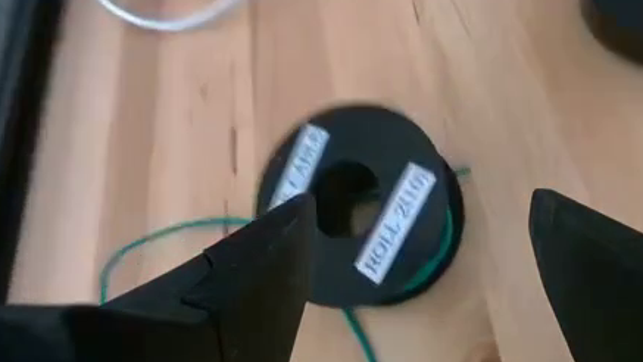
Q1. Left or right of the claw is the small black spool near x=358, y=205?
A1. left

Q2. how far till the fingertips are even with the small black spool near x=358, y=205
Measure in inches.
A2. 2.1in

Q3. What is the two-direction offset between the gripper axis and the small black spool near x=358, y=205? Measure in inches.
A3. left 0.8in and down 1.1in

